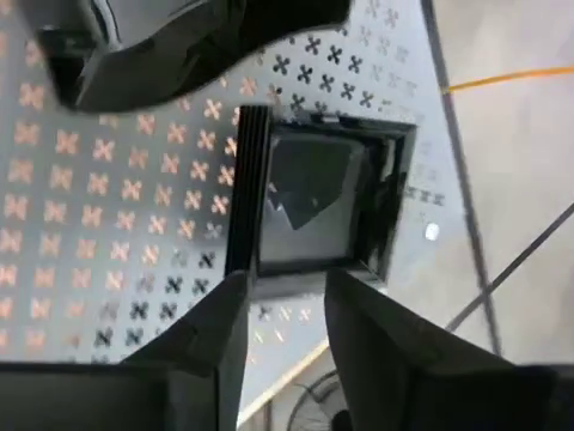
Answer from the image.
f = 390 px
Prompt: Is the square plate @ 316,204 right of the gripper or left of it?
[A] right [B] left
Response: A

Prompt: Advance the TCP 3 inches along its approach direction: would it remain short of the square plate @ 316,204?
[A] No [B] Yes
Response: A

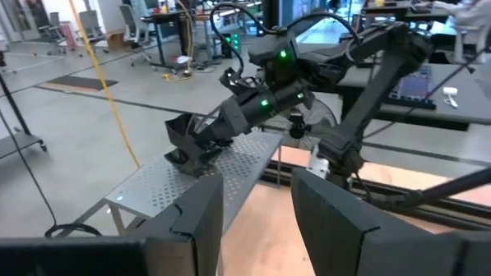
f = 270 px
Prompt: Is the held plate @ 184,136 right of the gripper or left of it?
[A] left [B] right
Response: A

Prompt: Advance the TCP 30 inches along its approach direction: would it remain short of the held plate @ 184,136?
[A] Yes [B] No
Response: B

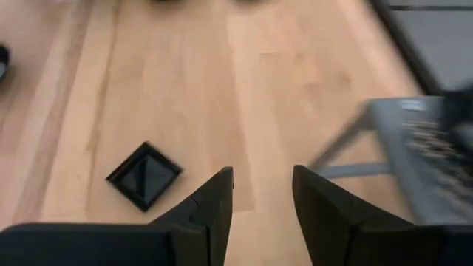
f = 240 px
Prompt: Is the square plate @ 144,176 right of the gripper or left of it?
[A] right [B] left
Response: B

Prompt: Advance the TCP 12 inches along its approach direction: would it remain short of the square plate @ 144,176?
[A] Yes [B] No
Response: B

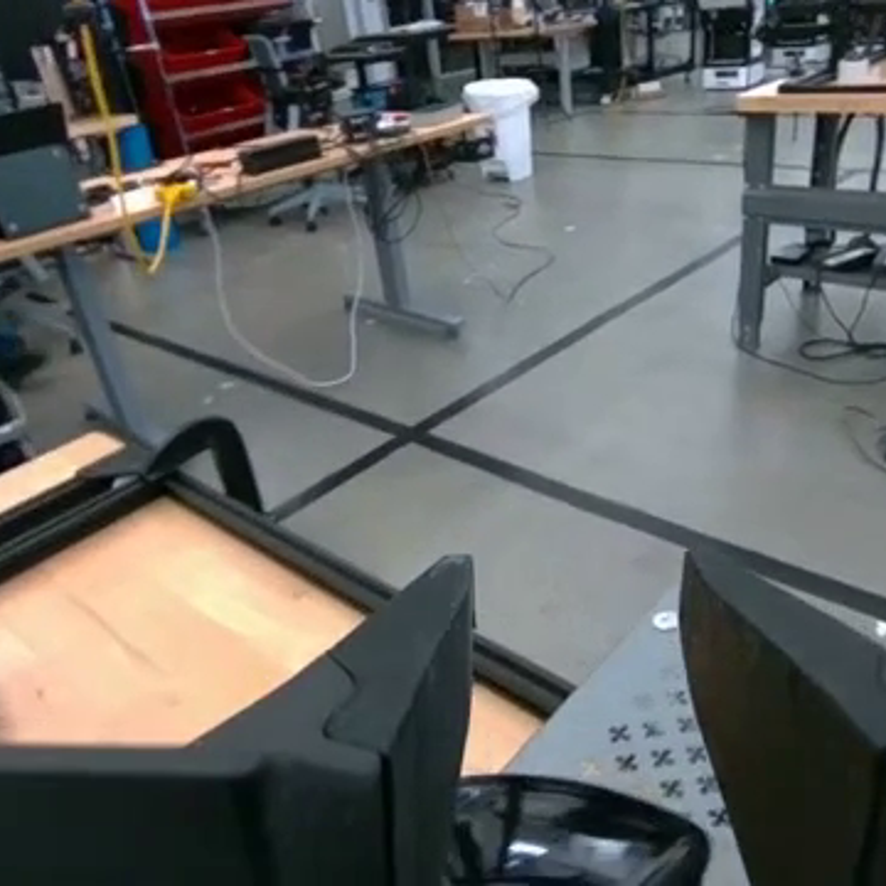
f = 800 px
Prompt: Advance the TCP 4 inches along its approach direction: would it remain short of the black plate @ 550,835?
[A] No [B] Yes
Response: A

